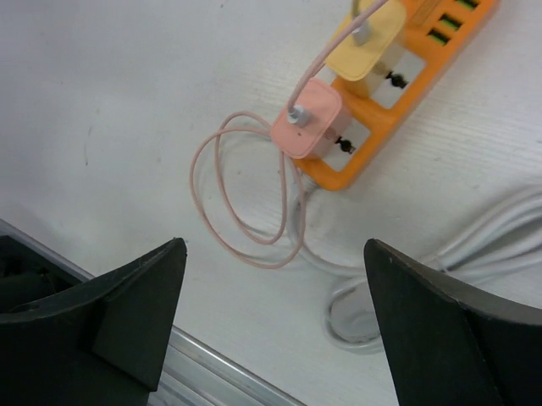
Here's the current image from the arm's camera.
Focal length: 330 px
**Question:** Sorting the yellow plug at 368,46 and the pink plug at 306,128 by pixel row counted from the top, largest first, which ends up first in the list: the pink plug at 306,128 or the yellow plug at 368,46?
A. the pink plug
B. the yellow plug
**Answer:** A

**Question:** Tearing strips off a print of this image starting at its bottom, which of the yellow plug at 368,46 or the pink plug at 306,128 is torn away first?
A. the pink plug
B. the yellow plug
**Answer:** A

**Question:** From the wrist camera's view, if the gripper slides right, is it moving toward or away from the orange power strip at 398,93?
A. away from
B. toward
**Answer:** B

**Question:** If the goal is to get the orange power strip at 398,93 farther from the photo's vertical midline, should I tap its left or right side?
A. right
B. left
**Answer:** B

**Question:** If the camera turned toward the yellow plug at 368,46 and badly overshot, from which edge of the view would the yellow plug at 368,46 leave, right or left?
A. right
B. left
**Answer:** B

